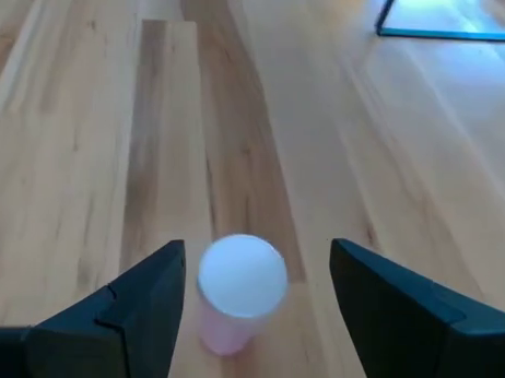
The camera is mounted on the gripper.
Q1. Horizontal and vertical move so the jaws point at the white cap?
A1. left by 0.006 m and down by 0.004 m

